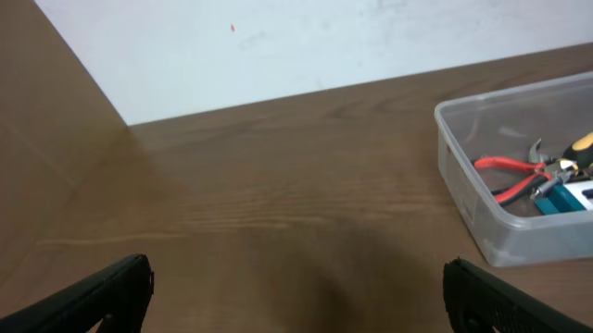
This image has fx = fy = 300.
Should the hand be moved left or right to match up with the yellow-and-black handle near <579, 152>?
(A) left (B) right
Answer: B
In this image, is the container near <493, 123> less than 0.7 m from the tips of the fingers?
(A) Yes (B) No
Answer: A
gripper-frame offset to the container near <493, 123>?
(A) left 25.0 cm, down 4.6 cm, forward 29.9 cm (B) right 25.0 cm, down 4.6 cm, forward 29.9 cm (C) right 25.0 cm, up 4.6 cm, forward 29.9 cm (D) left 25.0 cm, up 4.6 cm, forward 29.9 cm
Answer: B
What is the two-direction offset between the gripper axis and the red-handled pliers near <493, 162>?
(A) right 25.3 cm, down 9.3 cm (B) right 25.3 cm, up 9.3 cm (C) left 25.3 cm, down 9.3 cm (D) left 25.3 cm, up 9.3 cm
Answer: A
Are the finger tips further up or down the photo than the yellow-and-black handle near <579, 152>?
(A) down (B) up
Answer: A
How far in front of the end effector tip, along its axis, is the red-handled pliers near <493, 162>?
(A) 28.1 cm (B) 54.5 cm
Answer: A
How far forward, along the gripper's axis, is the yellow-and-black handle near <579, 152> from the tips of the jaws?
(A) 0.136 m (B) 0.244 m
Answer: B
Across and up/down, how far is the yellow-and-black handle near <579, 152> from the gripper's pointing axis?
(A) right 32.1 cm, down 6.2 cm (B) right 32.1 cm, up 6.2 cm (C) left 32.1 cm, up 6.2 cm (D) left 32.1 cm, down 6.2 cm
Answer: A
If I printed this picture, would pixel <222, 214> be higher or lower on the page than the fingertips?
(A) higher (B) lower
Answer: A
